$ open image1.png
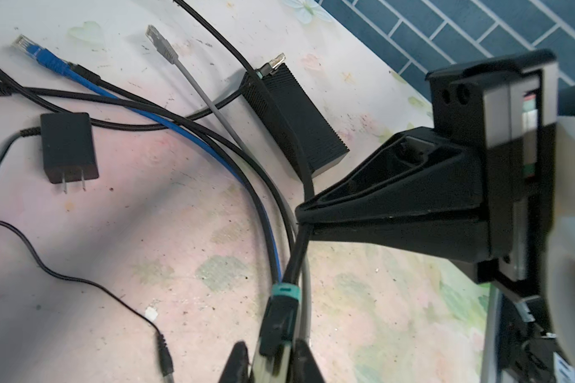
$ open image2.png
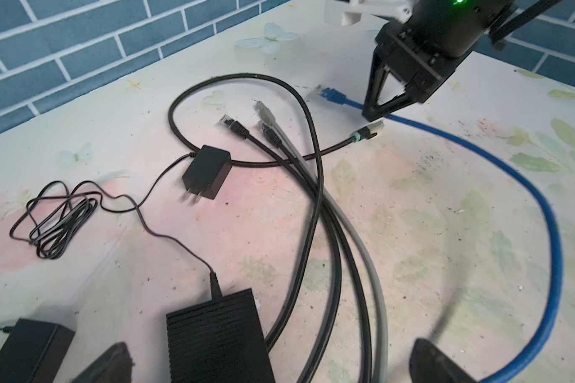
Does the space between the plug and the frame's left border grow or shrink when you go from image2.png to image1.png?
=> shrink
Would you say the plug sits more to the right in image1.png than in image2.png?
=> no
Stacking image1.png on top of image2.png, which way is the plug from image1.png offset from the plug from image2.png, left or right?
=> left
